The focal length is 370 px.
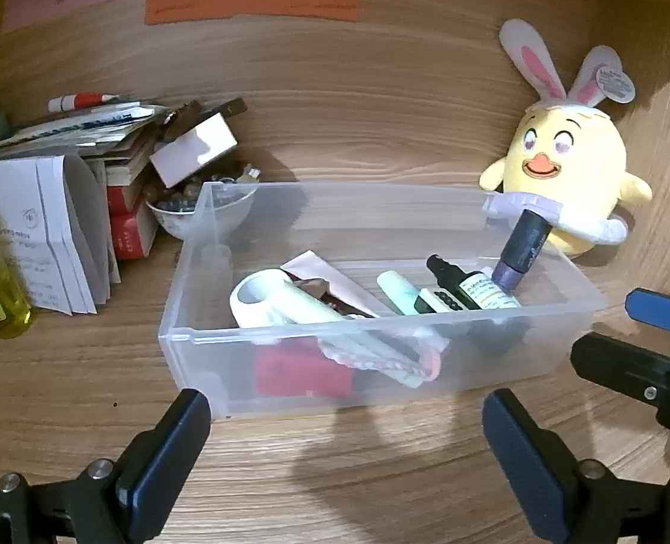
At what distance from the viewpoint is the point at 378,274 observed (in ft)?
1.053

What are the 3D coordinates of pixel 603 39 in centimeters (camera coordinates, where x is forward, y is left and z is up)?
(30.7, -34.3, 31.2)

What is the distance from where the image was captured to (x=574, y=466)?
0.207 ft

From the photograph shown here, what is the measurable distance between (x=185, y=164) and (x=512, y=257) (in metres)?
0.274

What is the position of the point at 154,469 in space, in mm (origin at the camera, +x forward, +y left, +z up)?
(69, 43, -45)

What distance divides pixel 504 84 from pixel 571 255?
0.220 m

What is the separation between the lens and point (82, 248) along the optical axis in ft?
0.729

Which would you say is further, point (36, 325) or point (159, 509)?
point (36, 325)

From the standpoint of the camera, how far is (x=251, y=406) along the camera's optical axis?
0.191m

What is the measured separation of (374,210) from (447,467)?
8.19 inches

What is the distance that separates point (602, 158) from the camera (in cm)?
28.7

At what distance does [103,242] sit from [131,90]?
0.165m

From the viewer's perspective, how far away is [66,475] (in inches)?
5.69

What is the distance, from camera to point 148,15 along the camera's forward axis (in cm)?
25.7

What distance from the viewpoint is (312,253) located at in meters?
0.310

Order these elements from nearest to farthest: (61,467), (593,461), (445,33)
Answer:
1. (593,461)
2. (61,467)
3. (445,33)

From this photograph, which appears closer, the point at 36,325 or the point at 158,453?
the point at 158,453
